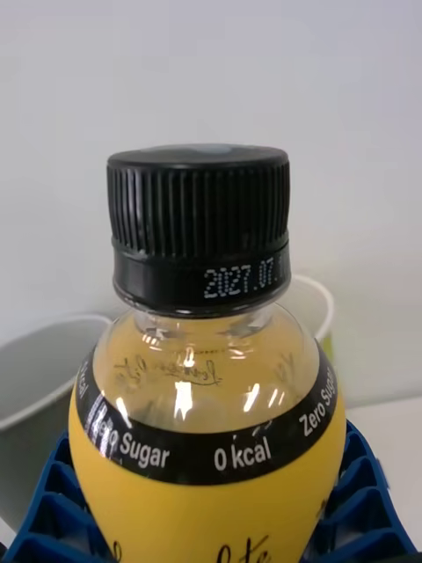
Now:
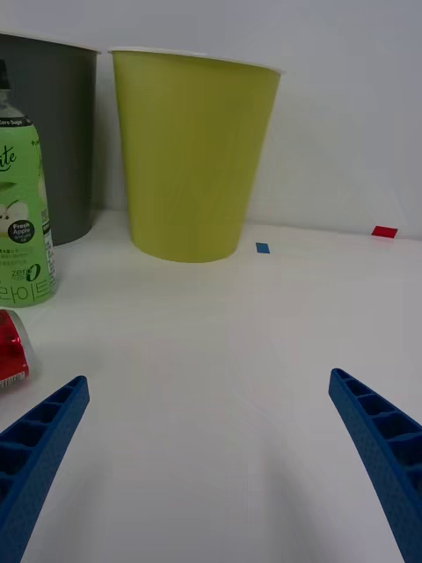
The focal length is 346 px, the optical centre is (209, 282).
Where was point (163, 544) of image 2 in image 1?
out of view
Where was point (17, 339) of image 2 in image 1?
out of view
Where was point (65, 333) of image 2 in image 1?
out of view
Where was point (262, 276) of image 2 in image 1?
out of view
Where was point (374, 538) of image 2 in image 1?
out of view
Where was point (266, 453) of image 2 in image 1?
out of view
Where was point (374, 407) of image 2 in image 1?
on the gripper
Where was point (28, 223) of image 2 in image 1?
out of view
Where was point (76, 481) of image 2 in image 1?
out of view
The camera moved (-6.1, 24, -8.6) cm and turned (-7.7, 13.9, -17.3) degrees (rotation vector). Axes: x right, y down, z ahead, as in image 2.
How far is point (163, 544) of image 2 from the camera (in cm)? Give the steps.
Same point in image 1: out of view, so can't triangulate
Depth ≈ 17.3 cm
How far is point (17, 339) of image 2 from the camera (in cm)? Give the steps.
Same point in image 1: out of view, so can't triangulate
Depth ≈ 22.8 cm
